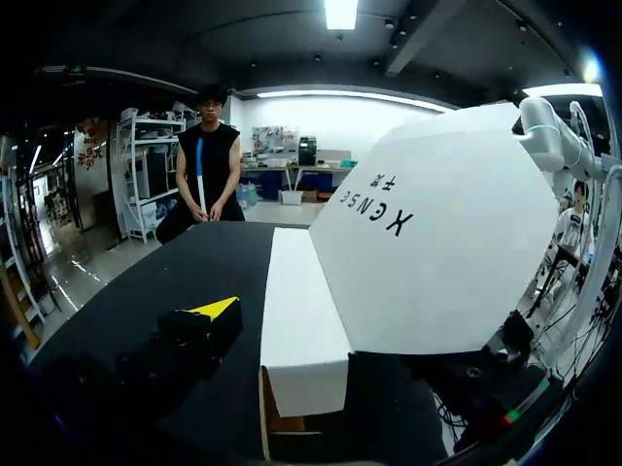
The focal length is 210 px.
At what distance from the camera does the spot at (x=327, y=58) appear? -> 3.35 m.
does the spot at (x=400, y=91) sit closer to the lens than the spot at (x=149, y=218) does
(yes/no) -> No.
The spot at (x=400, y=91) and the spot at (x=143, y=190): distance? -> 5.25 m.
